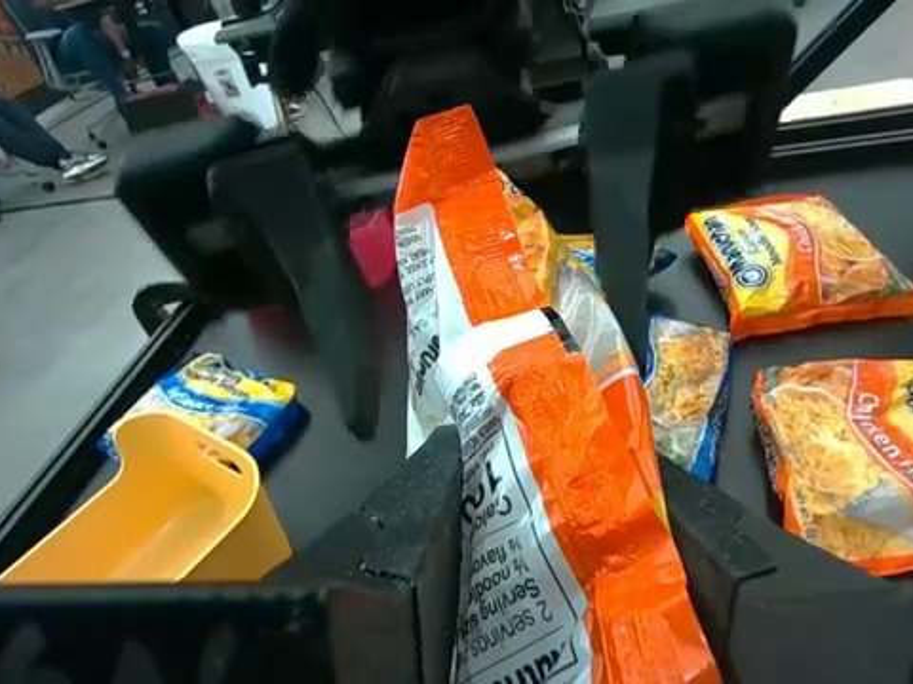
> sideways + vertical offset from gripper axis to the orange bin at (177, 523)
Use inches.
left: 8.3, then down: 7.6
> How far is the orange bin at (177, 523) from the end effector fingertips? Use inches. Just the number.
14.8
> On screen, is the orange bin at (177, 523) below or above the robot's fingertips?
below
